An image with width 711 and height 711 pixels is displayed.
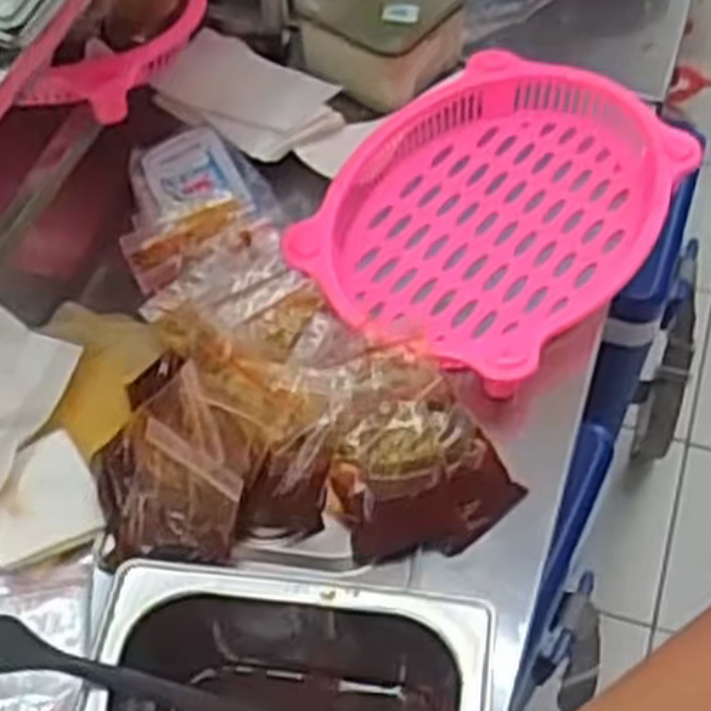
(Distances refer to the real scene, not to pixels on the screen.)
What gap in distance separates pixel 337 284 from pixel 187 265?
96 mm

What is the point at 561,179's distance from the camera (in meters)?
0.809

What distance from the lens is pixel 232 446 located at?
0.633 metres

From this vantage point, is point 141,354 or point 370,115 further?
point 370,115

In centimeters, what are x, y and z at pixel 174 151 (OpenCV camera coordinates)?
(-12.5, -14.2, 79.7)

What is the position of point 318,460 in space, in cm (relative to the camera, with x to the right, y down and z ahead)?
(-2.0, 5.7, 62.5)

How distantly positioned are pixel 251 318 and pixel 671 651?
0.331 metres

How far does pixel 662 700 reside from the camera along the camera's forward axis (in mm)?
419

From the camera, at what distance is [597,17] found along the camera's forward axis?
1.039 meters

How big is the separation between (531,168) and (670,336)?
0.631 meters

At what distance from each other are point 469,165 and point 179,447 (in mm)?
332

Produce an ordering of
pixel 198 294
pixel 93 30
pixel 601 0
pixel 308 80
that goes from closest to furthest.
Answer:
pixel 198 294 → pixel 93 30 → pixel 308 80 → pixel 601 0

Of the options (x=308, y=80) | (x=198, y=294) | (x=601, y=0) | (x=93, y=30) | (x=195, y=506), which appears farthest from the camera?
(x=601, y=0)

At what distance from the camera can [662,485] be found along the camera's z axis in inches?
61.93

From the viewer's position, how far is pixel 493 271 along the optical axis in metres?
0.763

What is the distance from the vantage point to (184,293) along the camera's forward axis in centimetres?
70.8

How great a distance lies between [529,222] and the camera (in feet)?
2.574

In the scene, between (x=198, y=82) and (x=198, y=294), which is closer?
(x=198, y=294)

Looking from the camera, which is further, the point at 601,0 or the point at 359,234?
the point at 601,0

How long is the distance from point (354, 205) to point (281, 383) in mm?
210

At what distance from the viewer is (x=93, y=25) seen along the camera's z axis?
0.764m

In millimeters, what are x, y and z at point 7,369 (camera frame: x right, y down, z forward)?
(-206, 8, 693)

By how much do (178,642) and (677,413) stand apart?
1.087 m
